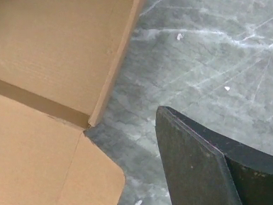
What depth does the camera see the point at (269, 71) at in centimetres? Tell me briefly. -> It's 36.0 cm away.
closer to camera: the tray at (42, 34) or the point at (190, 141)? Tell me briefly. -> The point at (190, 141) is in front.
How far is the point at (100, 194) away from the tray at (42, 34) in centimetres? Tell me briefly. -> I get 19.8 cm.
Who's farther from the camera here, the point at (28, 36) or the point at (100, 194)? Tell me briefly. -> The point at (28, 36) is further.
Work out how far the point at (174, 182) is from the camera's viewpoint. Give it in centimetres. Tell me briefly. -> About 13.0 cm.
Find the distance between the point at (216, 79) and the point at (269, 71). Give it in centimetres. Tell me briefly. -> Looks like 5.6 cm.
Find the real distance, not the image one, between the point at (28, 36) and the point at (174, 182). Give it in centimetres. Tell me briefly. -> Looks like 29.1 cm.
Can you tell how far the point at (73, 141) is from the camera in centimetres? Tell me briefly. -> I'd estimate 28.5 cm.
